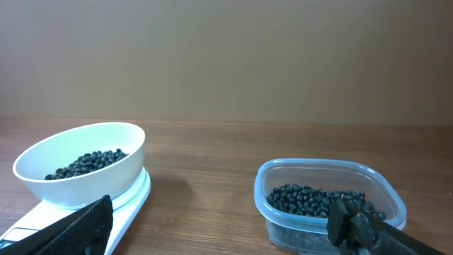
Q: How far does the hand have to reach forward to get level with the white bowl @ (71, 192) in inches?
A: 5.6 inches
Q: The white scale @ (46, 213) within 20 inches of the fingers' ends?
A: yes
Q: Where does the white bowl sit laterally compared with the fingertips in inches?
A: 7.2 inches to the left
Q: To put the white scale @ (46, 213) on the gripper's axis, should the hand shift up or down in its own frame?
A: down
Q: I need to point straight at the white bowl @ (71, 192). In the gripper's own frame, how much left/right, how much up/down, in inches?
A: 7.2 inches to the left, 4.5 inches down
